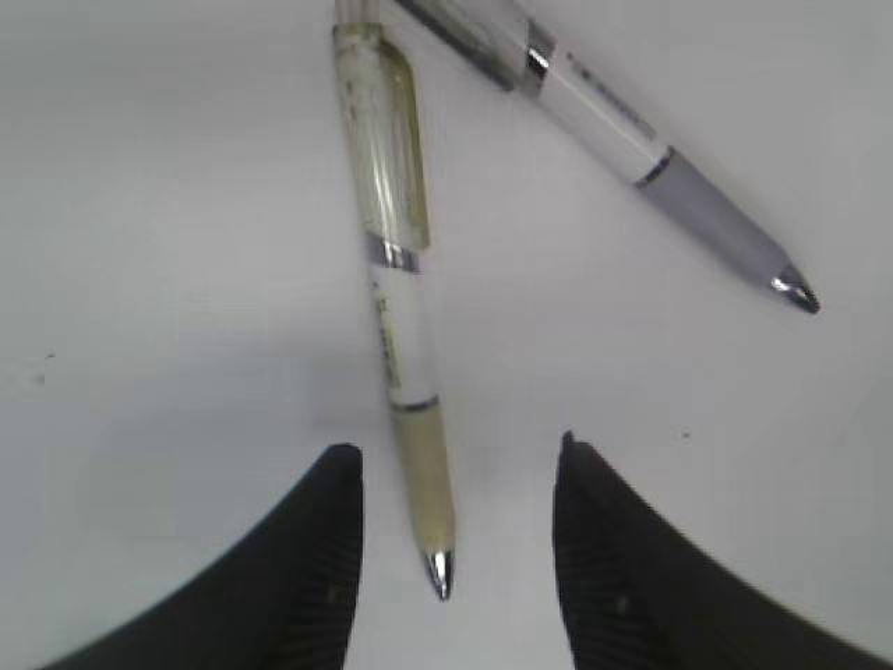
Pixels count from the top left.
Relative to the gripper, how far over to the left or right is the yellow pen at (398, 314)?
Probably 0.014 m left.

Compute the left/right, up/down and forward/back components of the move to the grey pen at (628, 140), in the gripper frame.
Move the gripper 0.038 m right, 0.054 m up and 0.056 m forward.

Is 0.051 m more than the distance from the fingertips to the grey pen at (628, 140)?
nope

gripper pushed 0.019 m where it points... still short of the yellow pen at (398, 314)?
yep

